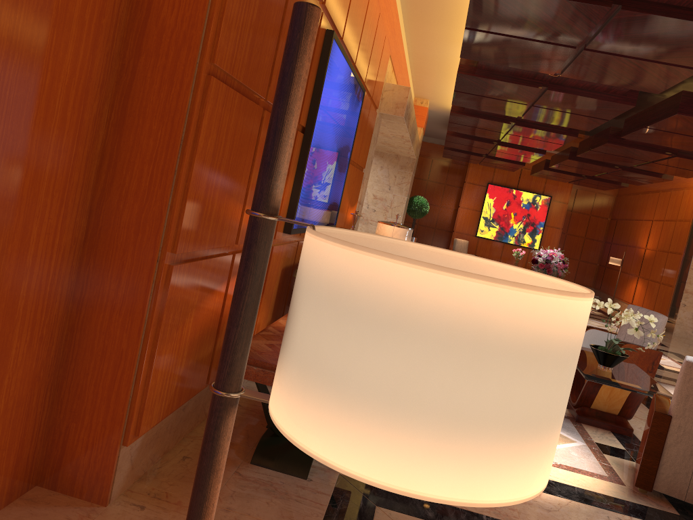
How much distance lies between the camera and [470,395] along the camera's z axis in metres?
0.49

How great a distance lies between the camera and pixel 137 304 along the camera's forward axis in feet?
8.04

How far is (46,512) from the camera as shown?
238 cm

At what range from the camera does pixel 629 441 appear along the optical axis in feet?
16.3

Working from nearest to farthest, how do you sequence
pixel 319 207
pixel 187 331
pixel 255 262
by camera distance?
pixel 255 262, pixel 187 331, pixel 319 207

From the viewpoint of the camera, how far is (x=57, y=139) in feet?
7.10

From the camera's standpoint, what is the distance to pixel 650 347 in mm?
5365

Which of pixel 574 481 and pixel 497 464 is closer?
pixel 497 464

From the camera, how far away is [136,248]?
2444mm

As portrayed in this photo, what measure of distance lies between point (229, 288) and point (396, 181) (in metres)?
11.5

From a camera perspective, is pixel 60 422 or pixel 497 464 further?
pixel 60 422

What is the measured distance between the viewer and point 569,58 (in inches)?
237

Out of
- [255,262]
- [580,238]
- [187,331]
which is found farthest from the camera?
[580,238]

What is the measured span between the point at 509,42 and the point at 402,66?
167 inches

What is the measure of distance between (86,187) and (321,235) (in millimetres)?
2128

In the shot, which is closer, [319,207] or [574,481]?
[574,481]

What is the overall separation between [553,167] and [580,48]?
958cm

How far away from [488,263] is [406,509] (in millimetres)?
2642

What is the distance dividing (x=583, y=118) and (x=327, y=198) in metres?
4.91

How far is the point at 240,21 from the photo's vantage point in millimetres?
2621

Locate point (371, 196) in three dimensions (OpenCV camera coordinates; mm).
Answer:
(620, -960, 14658)

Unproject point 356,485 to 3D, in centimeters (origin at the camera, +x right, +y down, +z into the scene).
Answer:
(5, 132, 317)

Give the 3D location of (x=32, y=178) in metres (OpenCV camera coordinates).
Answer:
(-1.09, -0.20, 2.08)
